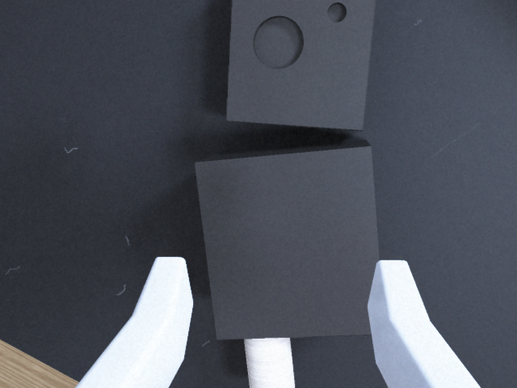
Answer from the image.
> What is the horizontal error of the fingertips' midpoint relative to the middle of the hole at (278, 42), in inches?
2.8 inches
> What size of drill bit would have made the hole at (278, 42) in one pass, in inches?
0.9 inches
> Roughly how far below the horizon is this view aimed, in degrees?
76 deg
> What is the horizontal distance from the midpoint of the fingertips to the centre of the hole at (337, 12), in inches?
3.2 inches
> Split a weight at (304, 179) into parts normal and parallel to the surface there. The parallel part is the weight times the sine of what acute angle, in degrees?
0 deg
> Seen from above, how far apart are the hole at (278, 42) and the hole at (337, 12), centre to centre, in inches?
1.1 inches
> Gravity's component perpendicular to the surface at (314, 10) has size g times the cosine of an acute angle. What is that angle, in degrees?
0 deg
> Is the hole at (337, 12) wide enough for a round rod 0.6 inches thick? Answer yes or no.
no
